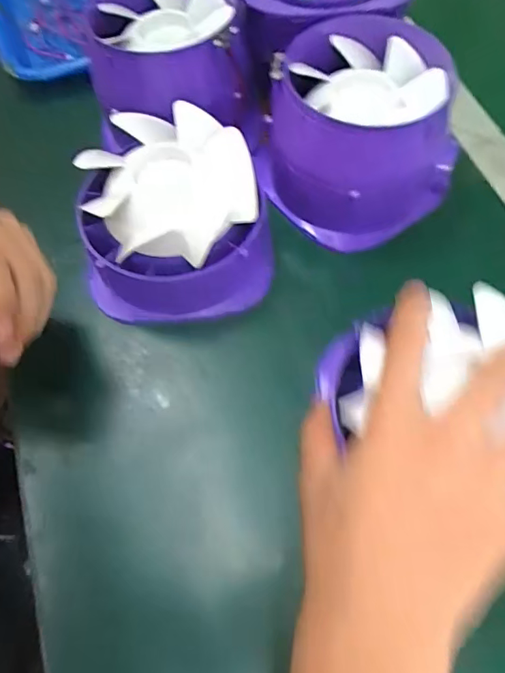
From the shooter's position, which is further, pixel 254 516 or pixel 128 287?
pixel 254 516

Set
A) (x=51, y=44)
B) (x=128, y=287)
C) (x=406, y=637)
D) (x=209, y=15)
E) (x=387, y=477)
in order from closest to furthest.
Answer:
1. (x=406, y=637)
2. (x=387, y=477)
3. (x=128, y=287)
4. (x=209, y=15)
5. (x=51, y=44)

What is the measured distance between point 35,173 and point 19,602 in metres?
0.395

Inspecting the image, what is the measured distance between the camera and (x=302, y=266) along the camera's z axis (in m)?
0.428

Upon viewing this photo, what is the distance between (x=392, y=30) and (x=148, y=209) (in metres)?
0.219

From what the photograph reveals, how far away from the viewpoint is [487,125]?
454 millimetres

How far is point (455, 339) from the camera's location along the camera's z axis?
28.0cm

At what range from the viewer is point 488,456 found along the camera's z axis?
212mm

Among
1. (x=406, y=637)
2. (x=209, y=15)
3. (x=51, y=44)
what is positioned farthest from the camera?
(x=51, y=44)

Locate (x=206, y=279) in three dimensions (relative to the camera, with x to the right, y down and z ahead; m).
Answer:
(-0.030, -0.038, 0.342)

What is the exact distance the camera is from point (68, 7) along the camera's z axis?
0.512 m

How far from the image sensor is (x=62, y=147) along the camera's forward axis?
486mm

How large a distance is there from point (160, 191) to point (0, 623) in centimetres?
33.2

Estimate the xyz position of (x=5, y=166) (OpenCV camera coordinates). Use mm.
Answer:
(-256, -176, 537)

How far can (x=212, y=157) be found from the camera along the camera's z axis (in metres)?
0.350

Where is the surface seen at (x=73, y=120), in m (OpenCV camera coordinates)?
(-0.157, -0.190, 0.456)

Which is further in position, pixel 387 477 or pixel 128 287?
pixel 128 287

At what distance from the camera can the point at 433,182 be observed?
1.323ft

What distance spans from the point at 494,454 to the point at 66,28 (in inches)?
21.14

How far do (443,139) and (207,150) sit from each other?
0.168 metres

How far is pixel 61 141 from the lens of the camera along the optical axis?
48.1 cm

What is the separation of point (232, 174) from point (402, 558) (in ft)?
0.871

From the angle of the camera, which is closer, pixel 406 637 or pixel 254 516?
pixel 406 637
